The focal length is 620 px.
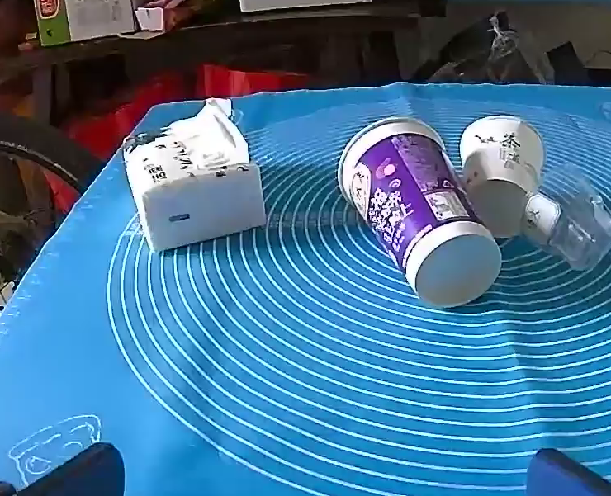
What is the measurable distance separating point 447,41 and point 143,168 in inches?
43.71

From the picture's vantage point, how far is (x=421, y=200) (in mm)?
370

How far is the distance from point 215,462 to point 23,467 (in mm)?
108

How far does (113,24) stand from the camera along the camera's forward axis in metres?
1.24

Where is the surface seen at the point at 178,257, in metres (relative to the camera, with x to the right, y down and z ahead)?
(-0.095, 0.007, 0.457)

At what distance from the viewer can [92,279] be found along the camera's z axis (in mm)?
444

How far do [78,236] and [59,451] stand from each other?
242 millimetres

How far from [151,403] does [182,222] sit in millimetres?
165

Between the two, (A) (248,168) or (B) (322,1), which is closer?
(A) (248,168)

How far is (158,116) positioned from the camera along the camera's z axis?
2.493 ft

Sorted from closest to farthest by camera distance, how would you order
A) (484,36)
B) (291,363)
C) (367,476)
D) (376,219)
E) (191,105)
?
(367,476) < (291,363) < (376,219) < (191,105) < (484,36)

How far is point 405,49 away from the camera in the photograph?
4.808 ft

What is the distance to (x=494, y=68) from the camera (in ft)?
3.81

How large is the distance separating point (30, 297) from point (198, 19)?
971 mm

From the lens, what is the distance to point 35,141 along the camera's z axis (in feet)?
2.66

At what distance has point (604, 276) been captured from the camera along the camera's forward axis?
0.39 m

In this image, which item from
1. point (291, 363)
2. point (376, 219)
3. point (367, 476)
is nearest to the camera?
point (367, 476)

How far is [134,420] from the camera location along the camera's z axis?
318mm

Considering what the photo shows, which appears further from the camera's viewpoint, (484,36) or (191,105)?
(484,36)

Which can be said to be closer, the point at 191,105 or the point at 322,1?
the point at 191,105

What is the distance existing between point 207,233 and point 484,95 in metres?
0.43

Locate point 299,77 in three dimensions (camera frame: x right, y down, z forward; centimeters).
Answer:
(-1.5, -36.9, 129.9)

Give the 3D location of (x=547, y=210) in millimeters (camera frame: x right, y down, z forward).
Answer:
(158, -27, 386)
